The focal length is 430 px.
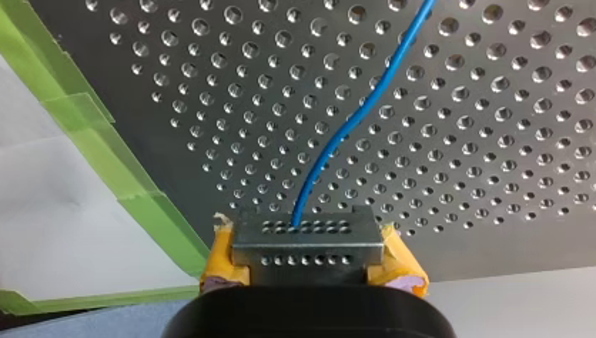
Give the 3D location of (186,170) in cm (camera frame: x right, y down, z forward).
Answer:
(-8.1, 0.1, 30.9)

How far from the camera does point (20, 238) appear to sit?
1.350ft

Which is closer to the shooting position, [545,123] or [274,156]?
[545,123]

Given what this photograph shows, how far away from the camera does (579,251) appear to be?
31.2cm

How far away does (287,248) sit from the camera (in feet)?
0.349

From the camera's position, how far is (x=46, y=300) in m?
0.495

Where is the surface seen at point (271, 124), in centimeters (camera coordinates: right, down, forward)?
(-1.7, -2.8, 27.4)

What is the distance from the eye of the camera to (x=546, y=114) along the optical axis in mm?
240

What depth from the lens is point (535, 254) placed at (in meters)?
0.321

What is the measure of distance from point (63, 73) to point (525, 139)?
0.280m

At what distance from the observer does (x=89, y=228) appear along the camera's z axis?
1.246 ft

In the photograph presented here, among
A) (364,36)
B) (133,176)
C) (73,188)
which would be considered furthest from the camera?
(73,188)

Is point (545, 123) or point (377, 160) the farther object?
point (377, 160)

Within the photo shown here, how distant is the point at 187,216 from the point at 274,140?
0.376 feet

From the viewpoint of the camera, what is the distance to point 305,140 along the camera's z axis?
0.275 metres

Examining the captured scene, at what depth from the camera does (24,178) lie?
346 mm

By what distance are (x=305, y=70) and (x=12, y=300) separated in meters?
0.476

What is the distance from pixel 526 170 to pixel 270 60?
171mm

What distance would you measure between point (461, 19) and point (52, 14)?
21.7 cm

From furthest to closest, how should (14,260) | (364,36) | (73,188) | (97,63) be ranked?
1. (14,260)
2. (73,188)
3. (97,63)
4. (364,36)

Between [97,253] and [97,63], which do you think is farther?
[97,253]

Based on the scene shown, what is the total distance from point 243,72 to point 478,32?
126 millimetres

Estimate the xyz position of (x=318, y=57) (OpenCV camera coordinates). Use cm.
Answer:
(1.1, -6.0, 23.5)
